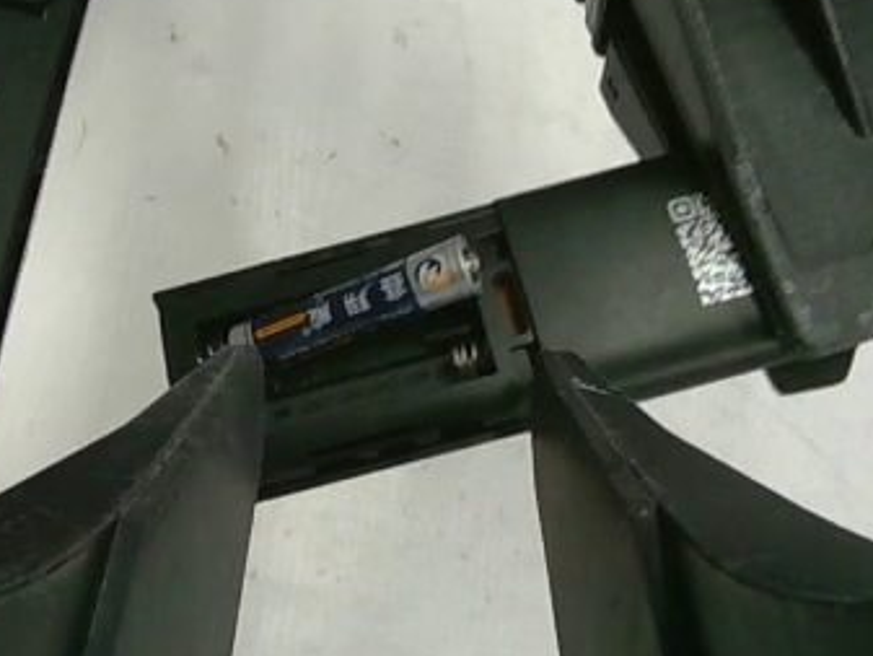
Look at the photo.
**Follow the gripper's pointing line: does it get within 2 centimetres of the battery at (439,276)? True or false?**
True.

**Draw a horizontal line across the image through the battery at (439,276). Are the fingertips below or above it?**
Below.

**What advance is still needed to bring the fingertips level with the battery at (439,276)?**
1.9 centimetres.

